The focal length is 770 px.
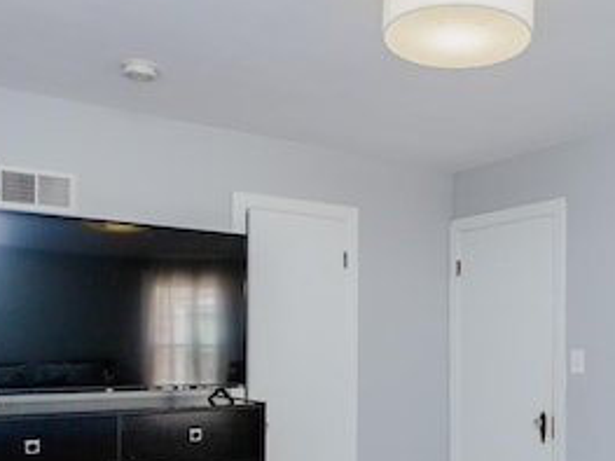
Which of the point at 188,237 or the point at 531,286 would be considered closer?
the point at 188,237

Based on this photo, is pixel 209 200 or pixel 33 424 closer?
pixel 33 424

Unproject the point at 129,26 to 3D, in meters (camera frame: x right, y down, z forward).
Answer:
(-0.57, -0.65, 2.72)

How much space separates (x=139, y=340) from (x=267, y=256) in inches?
38.2

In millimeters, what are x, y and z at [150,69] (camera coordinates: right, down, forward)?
(-579, -592, 3094)

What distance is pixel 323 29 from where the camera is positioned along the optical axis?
2661 millimetres

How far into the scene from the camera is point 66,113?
11.6 feet

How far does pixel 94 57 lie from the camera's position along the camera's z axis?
9.87 feet

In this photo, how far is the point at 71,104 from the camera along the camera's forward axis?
140 inches

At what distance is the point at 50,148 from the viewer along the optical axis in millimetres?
3489

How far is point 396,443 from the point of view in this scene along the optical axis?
4.22 metres

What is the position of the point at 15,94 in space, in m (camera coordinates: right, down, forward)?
(-1.20, -0.54, 3.44)

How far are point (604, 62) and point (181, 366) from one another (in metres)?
2.05

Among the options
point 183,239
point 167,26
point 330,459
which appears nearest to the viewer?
point 167,26

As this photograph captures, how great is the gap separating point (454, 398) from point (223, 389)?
164 centimetres

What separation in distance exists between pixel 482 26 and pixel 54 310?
1.93 m

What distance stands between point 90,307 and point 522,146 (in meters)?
2.29

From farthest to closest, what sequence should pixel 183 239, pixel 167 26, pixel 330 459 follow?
pixel 330 459 > pixel 183 239 > pixel 167 26

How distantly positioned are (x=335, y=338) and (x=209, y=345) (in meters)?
0.96

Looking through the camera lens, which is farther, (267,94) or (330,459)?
(330,459)

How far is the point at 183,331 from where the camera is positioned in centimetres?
328

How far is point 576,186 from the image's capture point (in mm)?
3813

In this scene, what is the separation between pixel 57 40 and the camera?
9.41ft
